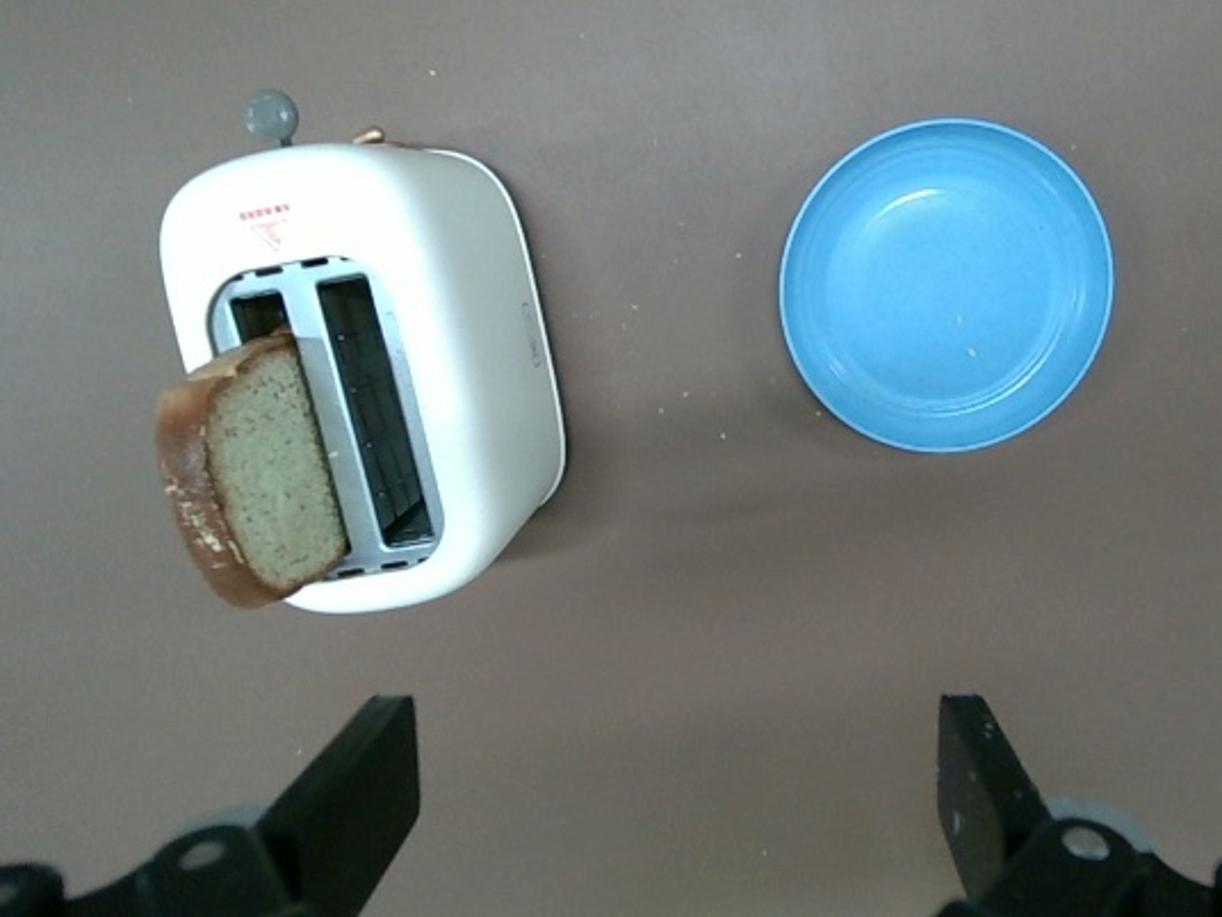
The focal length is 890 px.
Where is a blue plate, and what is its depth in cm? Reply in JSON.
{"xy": [949, 265], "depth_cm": 54.0}
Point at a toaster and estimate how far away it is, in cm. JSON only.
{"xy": [381, 249], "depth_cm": 39.3}
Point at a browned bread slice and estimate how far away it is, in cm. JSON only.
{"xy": [240, 450], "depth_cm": 35.9}
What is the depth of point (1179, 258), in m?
0.543
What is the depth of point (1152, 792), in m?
0.613
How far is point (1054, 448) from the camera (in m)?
0.567
